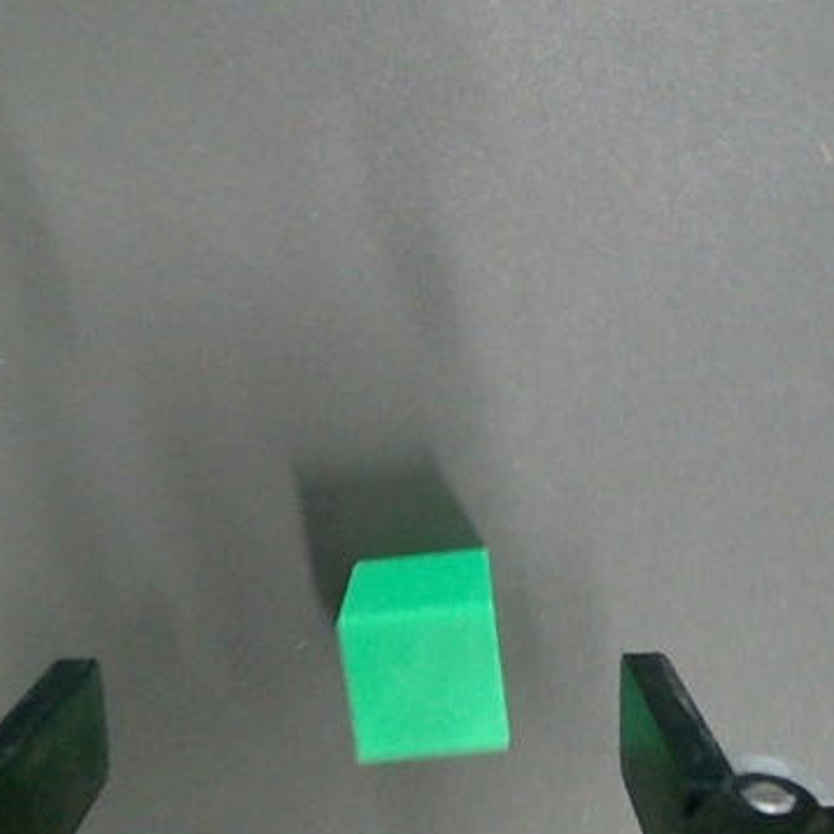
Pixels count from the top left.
The fingertips would draw level with the green cube at (418, 623) after a forward move of 1.5in.
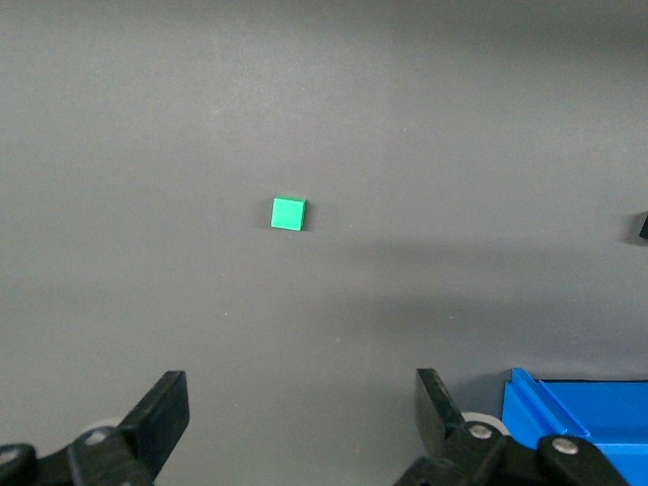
The fingertips would draw level with the green cube at (289, 210) after a forward move of 13.0in.
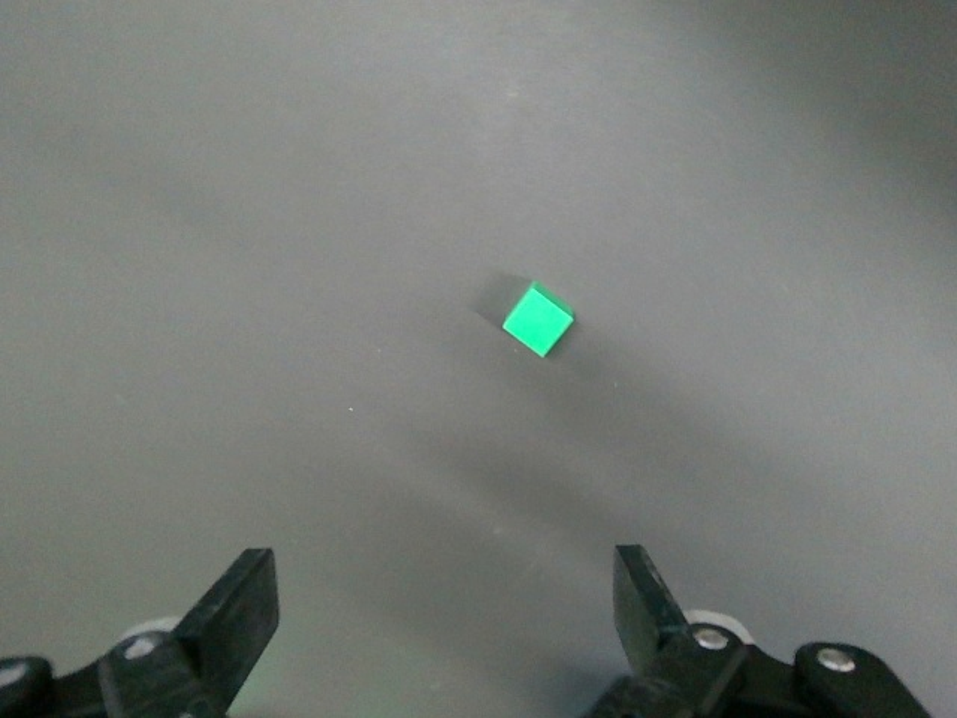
The fingertips would draw level with the green cube at (540, 317) after a forward move of 10.2in.
